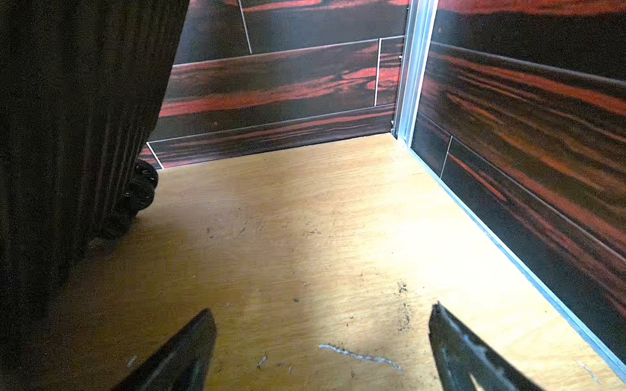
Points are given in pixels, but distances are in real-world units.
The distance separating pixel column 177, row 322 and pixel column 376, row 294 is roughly 18.4 cm.
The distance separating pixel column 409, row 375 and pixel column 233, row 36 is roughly 44.6 cm.
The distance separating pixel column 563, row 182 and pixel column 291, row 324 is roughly 28.7 cm.
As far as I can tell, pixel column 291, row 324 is 19.1 cm from the camera.
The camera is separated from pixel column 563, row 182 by 21.2 cm.
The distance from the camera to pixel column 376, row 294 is 20.4 cm.
